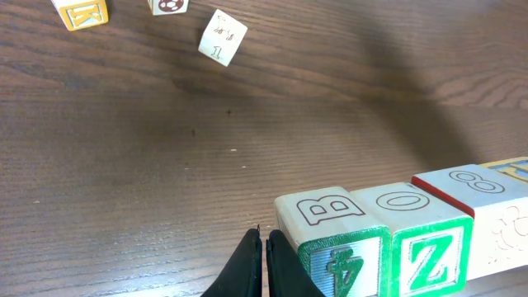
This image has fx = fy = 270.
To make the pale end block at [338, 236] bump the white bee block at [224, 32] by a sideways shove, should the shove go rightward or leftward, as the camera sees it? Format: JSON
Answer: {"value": "leftward"}
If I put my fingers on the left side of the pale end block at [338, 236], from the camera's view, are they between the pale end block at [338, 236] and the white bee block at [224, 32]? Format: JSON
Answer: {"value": "yes"}
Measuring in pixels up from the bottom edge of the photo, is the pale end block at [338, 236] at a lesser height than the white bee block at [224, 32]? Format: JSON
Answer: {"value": "yes"}
